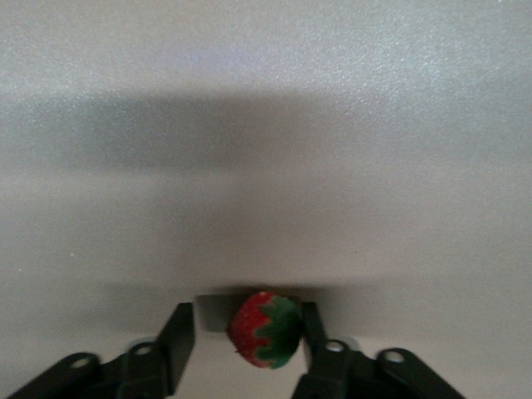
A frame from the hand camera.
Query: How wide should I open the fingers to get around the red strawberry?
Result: About 30 millimeters
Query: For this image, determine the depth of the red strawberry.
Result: About 136 millimeters
